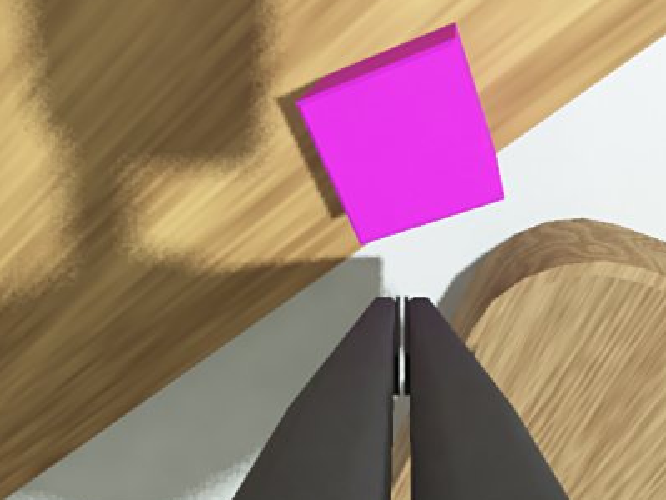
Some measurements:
Comparing how far the spot at (42, 362) and the block @ (405, 137) are from the camera, the farther is the spot at (42, 362).
Comparing how far the spot at (85, 219) and the spot at (328, 60) are from the camera, the farther is the spot at (85, 219).
Relative to the camera, the spot at (603, 207) sits at a depth of 15.9 centimeters.
Measured from the camera, the spot at (183, 140) is 17.4 centimeters away.
In the real scene, the block @ (405, 137) and the spot at (85, 219) are separated by 11.8 centimeters, point to point.
Measured point to point, the spot at (42, 362) and the spot at (328, 60) are 15.9 centimeters apart.
distance from the spot at (603, 207) to the spot at (183, 140) is roughly 12.4 centimeters
